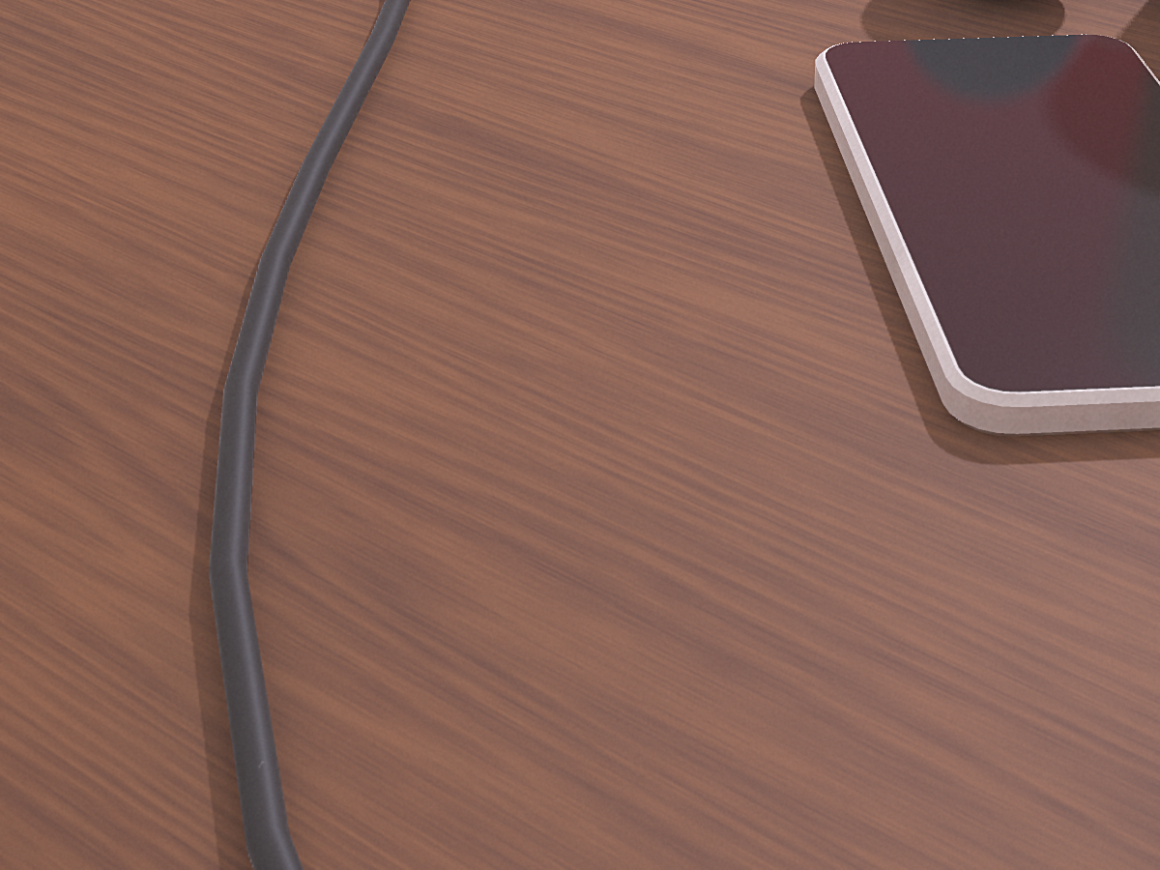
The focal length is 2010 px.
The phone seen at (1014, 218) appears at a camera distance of 36.2 centimeters.
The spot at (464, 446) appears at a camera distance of 31.7 centimeters.
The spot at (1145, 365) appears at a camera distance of 32.0 centimeters.
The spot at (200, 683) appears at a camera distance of 26.9 centimeters.
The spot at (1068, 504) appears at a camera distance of 30.3 centimeters.
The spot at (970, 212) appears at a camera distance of 36.4 centimeters.
